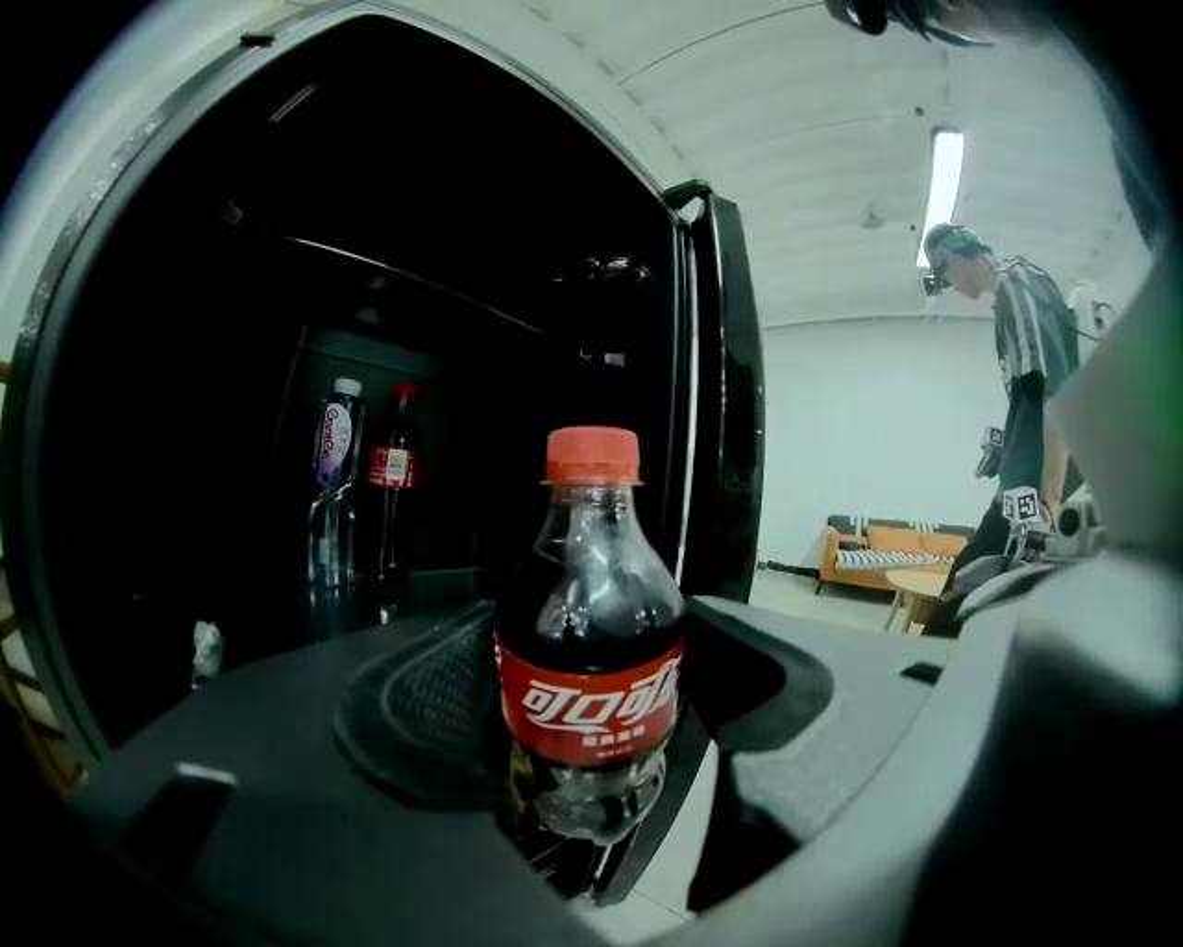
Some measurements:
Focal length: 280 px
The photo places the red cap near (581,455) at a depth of 7.6 cm.
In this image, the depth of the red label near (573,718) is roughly 5.9 cm.
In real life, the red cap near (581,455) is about 2.7 cm long.
